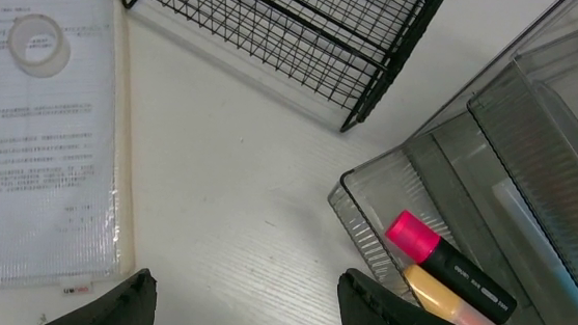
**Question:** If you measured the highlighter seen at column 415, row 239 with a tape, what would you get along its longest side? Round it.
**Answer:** 10 centimeters

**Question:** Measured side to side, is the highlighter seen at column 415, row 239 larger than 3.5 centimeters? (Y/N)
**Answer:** N

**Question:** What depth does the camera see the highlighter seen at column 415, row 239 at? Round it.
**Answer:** 29 centimeters

